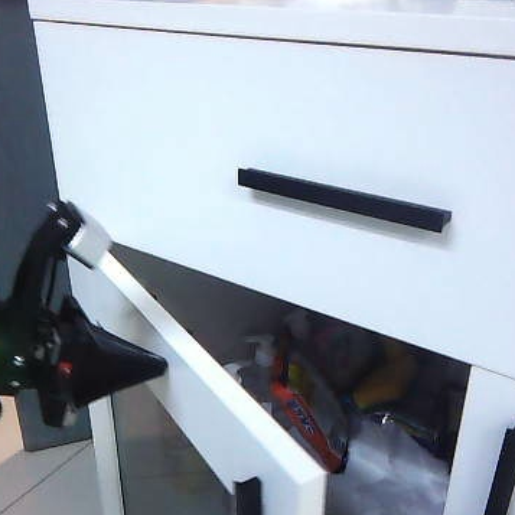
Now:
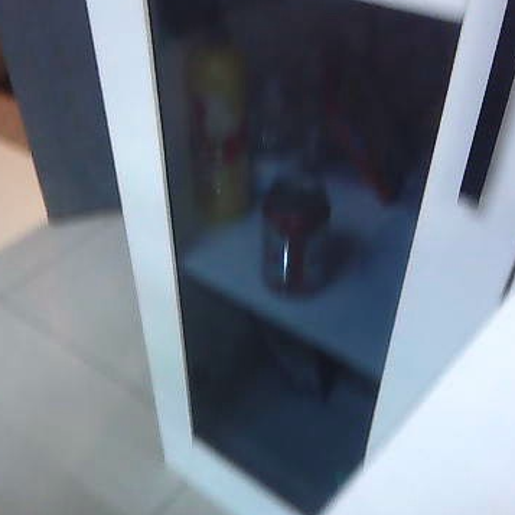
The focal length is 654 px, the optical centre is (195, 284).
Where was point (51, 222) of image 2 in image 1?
[27, 450]
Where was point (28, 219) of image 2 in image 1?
[4, 448]
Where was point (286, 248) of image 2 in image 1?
out of view
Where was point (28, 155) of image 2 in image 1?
hidden
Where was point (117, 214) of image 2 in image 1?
[93, 440]
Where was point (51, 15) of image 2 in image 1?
hidden
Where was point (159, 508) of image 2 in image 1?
out of view
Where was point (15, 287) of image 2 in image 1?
out of view
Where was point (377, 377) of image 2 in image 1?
out of view
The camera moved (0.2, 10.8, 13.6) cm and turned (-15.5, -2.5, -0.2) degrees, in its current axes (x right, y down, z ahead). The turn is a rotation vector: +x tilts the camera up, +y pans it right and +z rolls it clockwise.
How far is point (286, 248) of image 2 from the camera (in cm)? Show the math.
In image 1: out of view, so can't triangulate
Depth ≈ 62.8 cm
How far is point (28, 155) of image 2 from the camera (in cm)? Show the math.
In image 1: hidden, so can't triangulate
Depth ≈ 183.8 cm
